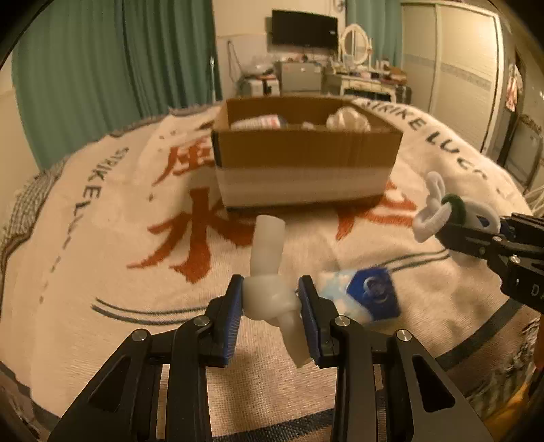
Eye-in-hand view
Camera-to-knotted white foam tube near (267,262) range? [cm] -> 12.1 cm.
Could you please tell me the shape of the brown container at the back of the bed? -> Rectangular, with an open top.
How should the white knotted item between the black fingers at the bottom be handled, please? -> Grip it gently around the knot.
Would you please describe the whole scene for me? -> A bed or similar surface is covered with a cream fabric that has a large reddish-brown print and dark patterns. An open brown box with white items inside sits towards the back, and there are a white knotted item and a blue and white item nearer the camera. Black grippers reach in from the bottom and the right, with green curtains and a dark screen in the background.
